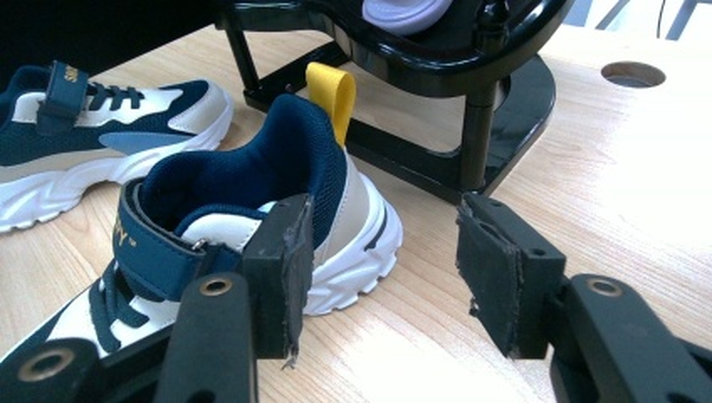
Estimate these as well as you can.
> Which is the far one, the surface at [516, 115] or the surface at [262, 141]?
Of the surface at [516, 115] and the surface at [262, 141], the camera is farther from the surface at [516, 115].
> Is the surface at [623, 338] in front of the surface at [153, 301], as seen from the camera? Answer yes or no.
yes
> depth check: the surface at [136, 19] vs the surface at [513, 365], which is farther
Ranking the surface at [136, 19] and the surface at [513, 365] by depth, the farther comes out as the surface at [136, 19].
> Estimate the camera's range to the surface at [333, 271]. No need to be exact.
The camera's distance to the surface at [333, 271] comes out to 188 mm.
